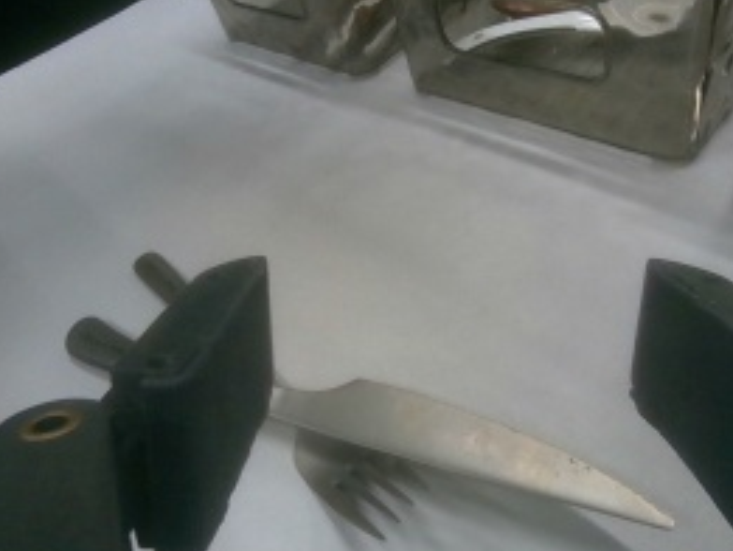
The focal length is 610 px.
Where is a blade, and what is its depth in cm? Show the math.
Pixel: (391, 420)
Endpoints: (469, 474), (485, 420)
Apparent size = √((485 − 469)² + (474 − 420)²) = 56 px
True size ≈ 1.5 cm
Depth = focal length × true size ÷ apparent size = 610 × 1.5 ÷ 56 = 16.3 cm
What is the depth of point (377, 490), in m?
0.180
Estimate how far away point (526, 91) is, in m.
0.268
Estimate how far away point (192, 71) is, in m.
0.408
